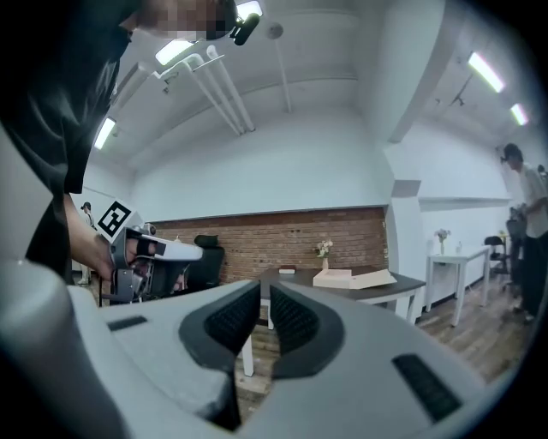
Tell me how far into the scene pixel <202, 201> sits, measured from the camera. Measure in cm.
about 173 cm
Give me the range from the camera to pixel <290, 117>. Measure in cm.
about 167 cm
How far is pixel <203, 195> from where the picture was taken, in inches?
about 69 in
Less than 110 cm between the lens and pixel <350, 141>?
no
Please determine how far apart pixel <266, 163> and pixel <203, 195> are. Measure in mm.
about 1019 mm
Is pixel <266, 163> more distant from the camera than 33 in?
yes
